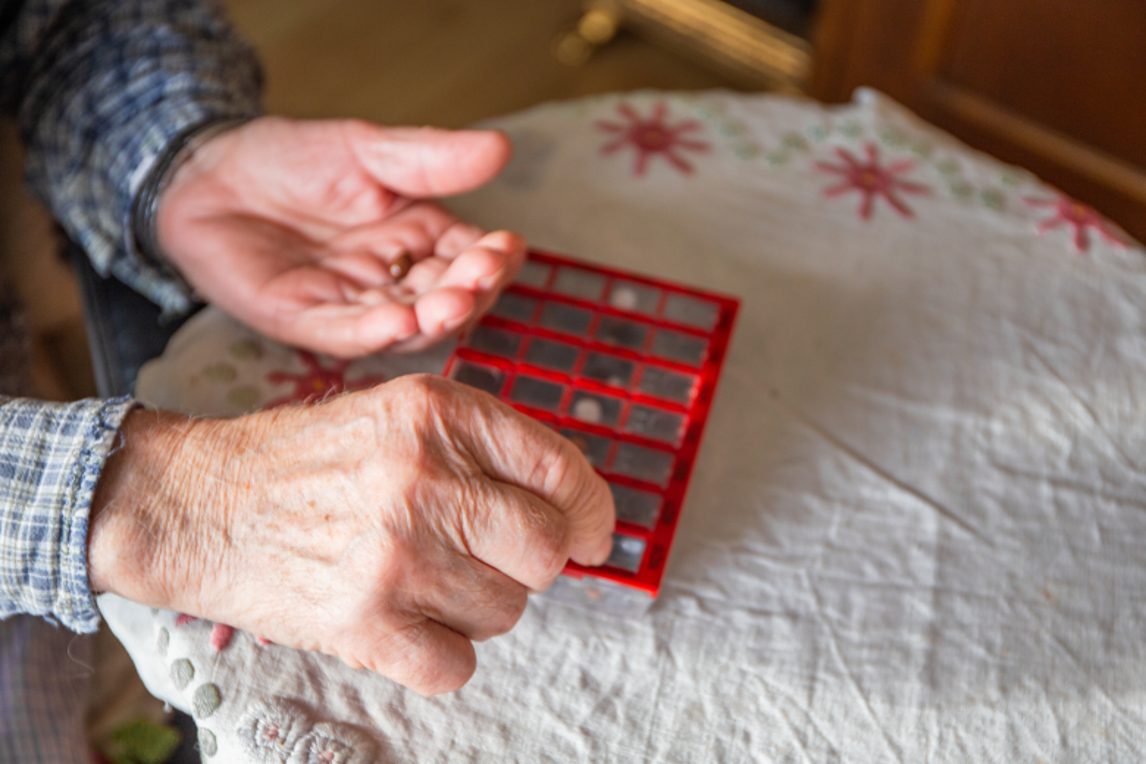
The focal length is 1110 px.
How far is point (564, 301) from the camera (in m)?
0.444
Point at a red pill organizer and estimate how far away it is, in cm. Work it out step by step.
Pixel: (610, 397)
Edge pixels: (569, 259), (651, 603)
Apparent size = sqrt((651 - 569)^2 + (603 - 259)^2) = 354 px
Physical size ≈ 13.5 cm
Distance = focal length * physical size / apparent size = 1110 * 13.5 / 354 = 42.3 cm
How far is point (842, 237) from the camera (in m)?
0.490
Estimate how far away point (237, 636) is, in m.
0.372
